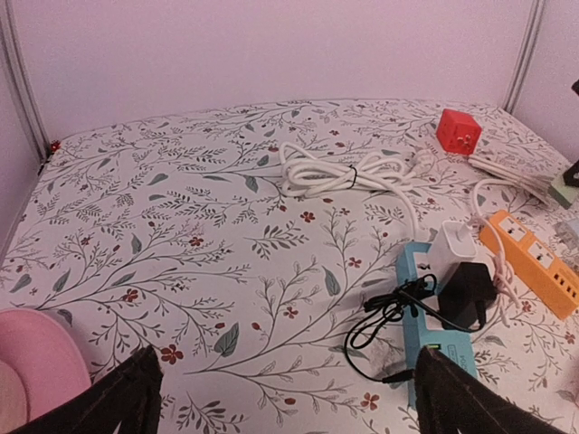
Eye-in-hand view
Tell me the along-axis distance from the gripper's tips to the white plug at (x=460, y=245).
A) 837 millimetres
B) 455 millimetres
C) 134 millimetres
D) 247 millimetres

C

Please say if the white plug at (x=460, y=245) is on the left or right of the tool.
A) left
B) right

B

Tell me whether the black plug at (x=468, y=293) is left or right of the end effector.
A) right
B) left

A

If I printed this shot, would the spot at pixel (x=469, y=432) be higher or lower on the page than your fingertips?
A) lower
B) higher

A

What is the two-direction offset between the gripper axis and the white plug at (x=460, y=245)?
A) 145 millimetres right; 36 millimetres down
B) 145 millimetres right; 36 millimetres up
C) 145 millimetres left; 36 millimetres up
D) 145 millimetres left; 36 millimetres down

A

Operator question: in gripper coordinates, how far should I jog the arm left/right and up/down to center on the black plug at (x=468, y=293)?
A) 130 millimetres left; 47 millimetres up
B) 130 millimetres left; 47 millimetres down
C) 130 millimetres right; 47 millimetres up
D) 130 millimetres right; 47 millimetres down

D

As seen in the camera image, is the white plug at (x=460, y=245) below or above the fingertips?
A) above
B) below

A

